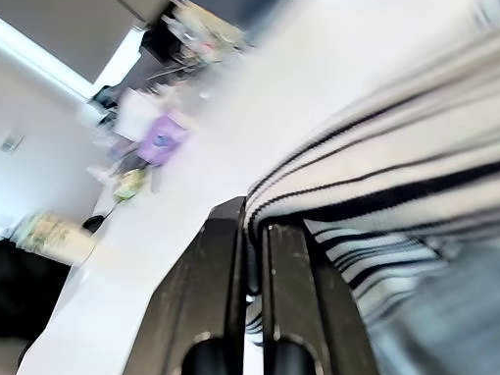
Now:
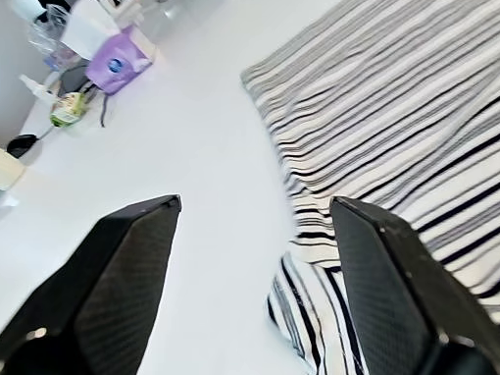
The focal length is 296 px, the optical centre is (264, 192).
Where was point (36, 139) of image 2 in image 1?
[103, 218]
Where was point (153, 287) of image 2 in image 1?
on the gripper
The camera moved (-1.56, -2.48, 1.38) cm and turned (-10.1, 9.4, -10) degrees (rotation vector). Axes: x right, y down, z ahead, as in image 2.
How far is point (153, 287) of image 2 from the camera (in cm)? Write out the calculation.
In image 1: it moves with the camera, so can't triangulate
Depth ≈ 7.8 cm
